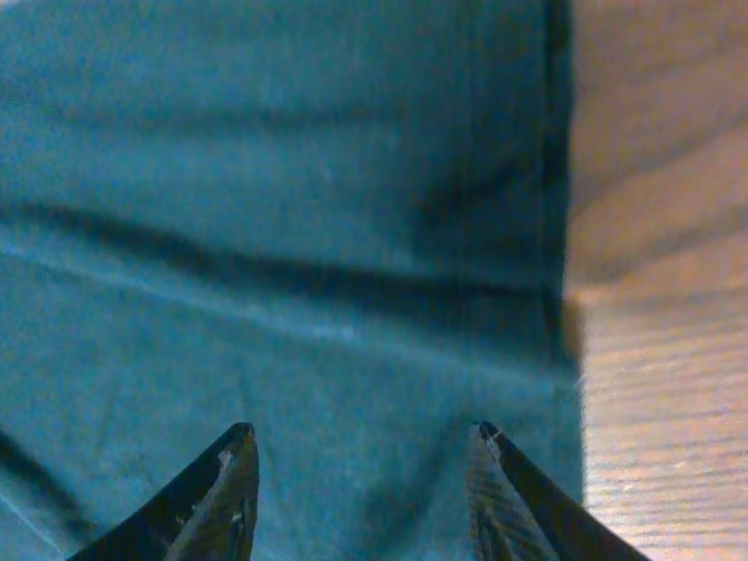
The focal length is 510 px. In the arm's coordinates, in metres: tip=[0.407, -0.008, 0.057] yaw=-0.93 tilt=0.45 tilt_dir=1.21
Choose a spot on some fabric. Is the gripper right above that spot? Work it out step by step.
Fabric: pixel (218, 195)
Where the gripper would land: (414, 379)
Offset right in the picture ≈ -0.066 m
Offset up in the picture ≈ 0.058 m
Picture right, in the arm's axes = (cos(yaw), sin(yaw)) = (cos(-0.93), sin(-0.93)) = (0.598, -0.802)
Picture up, in the arm's axes = (-sin(yaw), cos(yaw)) = (0.802, 0.598)
Move = offset right × picture right + offset up × picture up = -0.066 × (0.598, -0.802) + 0.058 × (0.802, 0.598) = (0.007, 0.088) m
Target = tip + move = (0.407, -0.008) + (0.007, 0.088) = (0.414, 0.080) m
Length of the move = √(0.007² + 0.088²) = 0.088 m
Lined up (within 0.02 m)? 0.088 ≥ 0.02, so no
